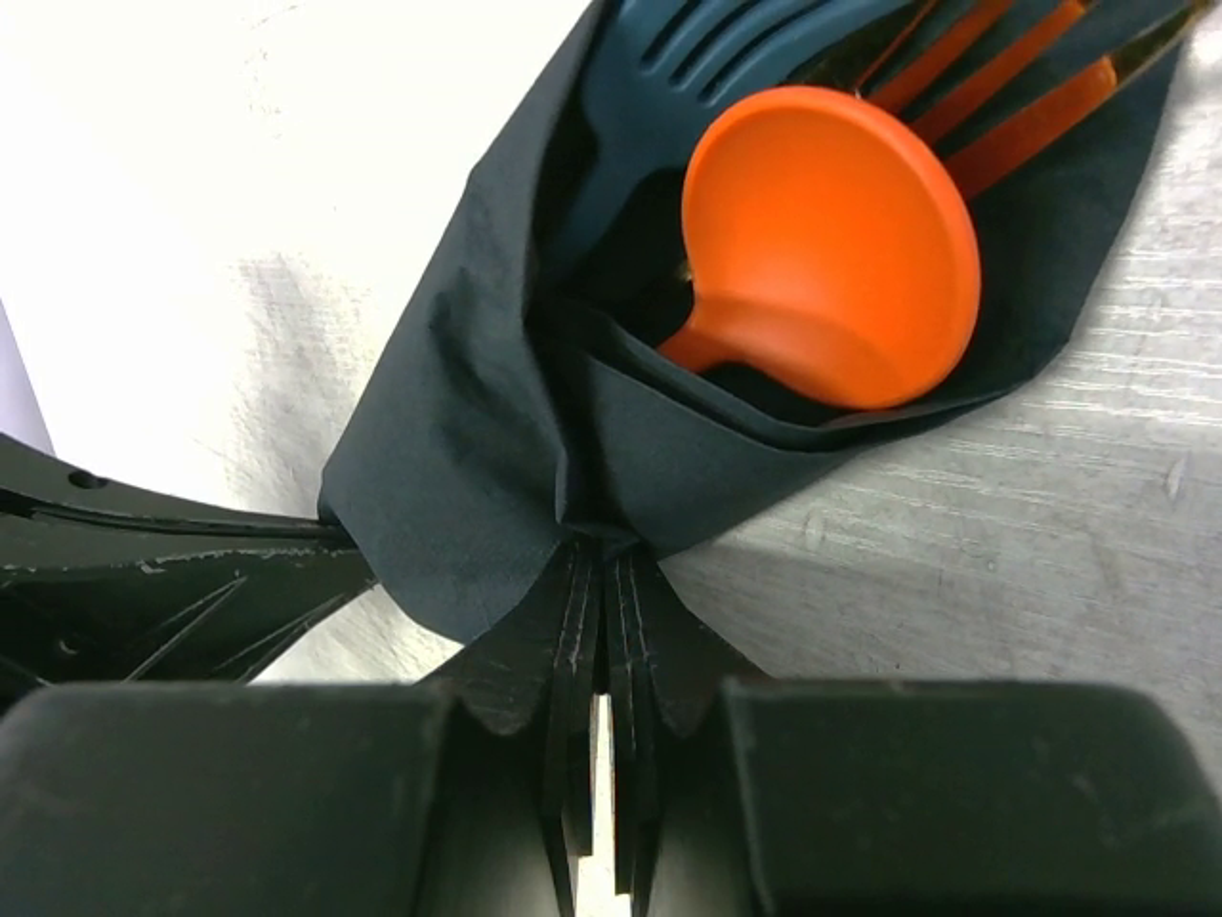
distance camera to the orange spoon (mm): 85
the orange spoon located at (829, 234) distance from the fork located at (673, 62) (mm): 31
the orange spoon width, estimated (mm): 36
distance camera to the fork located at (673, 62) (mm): 93
